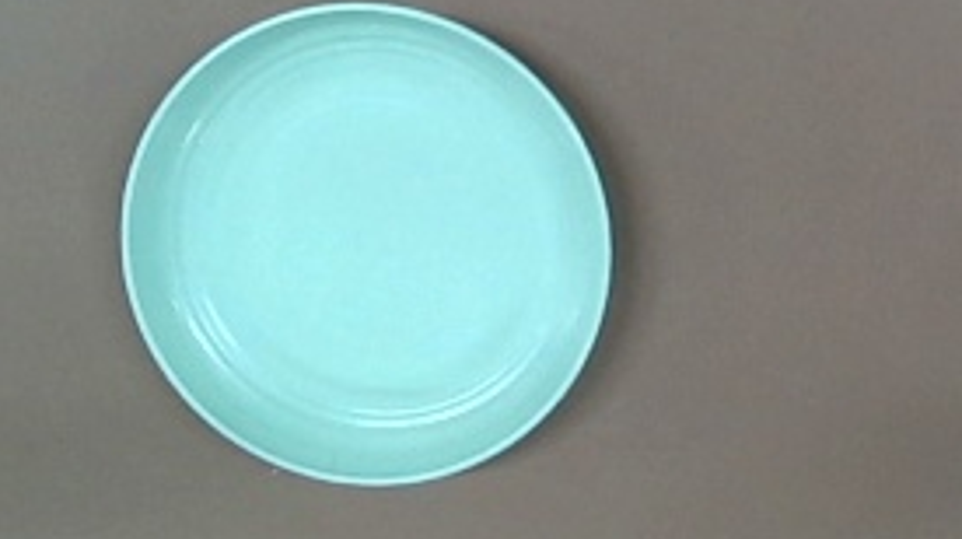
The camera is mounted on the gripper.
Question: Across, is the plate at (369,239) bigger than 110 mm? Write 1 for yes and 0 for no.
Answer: 1

